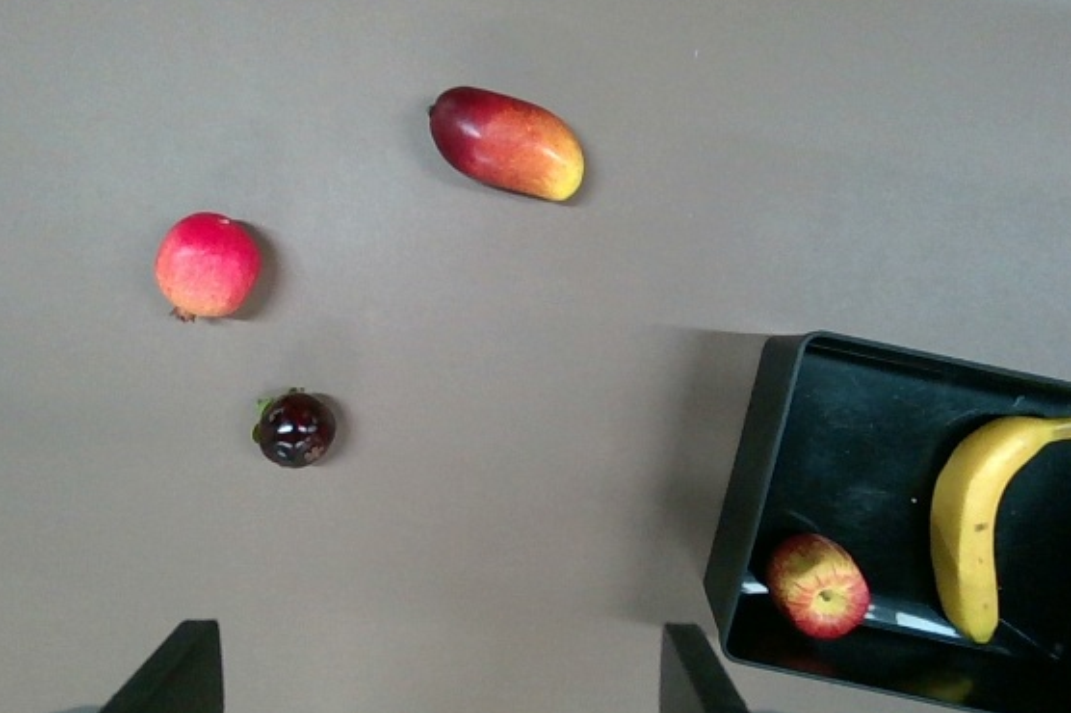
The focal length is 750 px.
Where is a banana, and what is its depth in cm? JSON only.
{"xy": [983, 523], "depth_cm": 56.0}
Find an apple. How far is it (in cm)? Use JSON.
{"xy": [819, 584], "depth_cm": 55.0}
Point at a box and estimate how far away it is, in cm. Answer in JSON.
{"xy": [769, 469], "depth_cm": 51.7}
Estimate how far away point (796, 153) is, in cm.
57.7
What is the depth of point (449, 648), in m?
0.65
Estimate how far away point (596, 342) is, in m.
0.60
